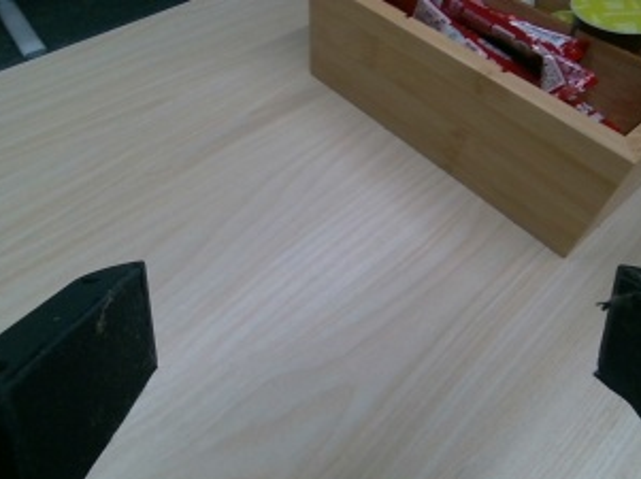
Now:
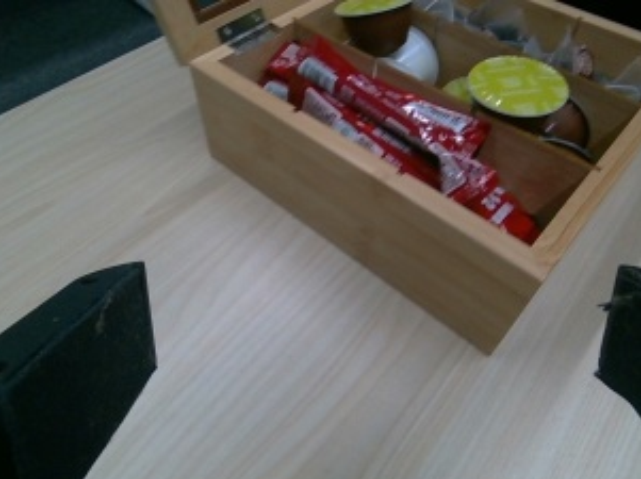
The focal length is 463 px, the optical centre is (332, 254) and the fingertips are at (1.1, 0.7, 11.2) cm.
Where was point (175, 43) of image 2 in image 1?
out of view
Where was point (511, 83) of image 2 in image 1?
[613, 5]
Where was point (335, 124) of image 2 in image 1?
[444, 29]
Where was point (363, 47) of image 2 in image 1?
out of view
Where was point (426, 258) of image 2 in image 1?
[517, 155]
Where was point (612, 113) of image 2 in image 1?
out of view
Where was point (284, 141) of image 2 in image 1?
[391, 46]
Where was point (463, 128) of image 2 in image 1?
[562, 44]
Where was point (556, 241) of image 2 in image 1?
out of view
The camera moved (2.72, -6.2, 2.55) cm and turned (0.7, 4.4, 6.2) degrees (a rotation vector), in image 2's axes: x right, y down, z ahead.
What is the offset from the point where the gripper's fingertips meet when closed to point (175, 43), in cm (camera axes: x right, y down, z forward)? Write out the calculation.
Same point in image 1: out of view, so can't triangulate
Estimated depth ≈ 27.0 cm
Right of the camera = (x - centre x) * depth / focal length = (175 - 332) * 27.0 / 463 = -9.2 cm
Down from the camera = (y - centre y) * depth / focal length = (43 - 254) * 27.0 / 463 = -12.3 cm
Offset = (right, down, depth) - fingertips = (-9.2, -12.3, 27.0) - (1.1, 0.7, 11.2) = (-10.3, -13.0, 15.8) cm
Would the fingertips close on that exact spot? no
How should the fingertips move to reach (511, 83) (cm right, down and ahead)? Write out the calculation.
Same point in image 1: (613, 5)
Lens distortion: small
Corrected for the turn = (613, 5) rotated by (-0.7, -4.4, -6.2) degrees = (538, -4)
Parallax in y = -4 - 83 = -87 px
Pixels from centre = -4 - 254 = -258 px
Depth = (focal length * move down - pixels from centre * move ahead) / parallax = (463 * (-6.2) - (-258) * 2.55) / (-87) = (-2870.6 - (-657.9)) / (-87) = -2212.7 / (-87) = 25.4 cm
Right of the camera = (x - centre x) * depth / focal length = (511 - 332) * 25.4 / 463 = 9.8 cm
Down from the camera = (y - centre y) * depth / focal length = (83 - 254) * 25.4 / 463 = -9.4 cm
Offset = (right, down, depth) - fingertips = (9.8, -9.4, 25.4) - (1.1, 0.7, 11.2) = (8.7, -10.1, 14.2) cm
Would the fingertips close on that exact spot? no
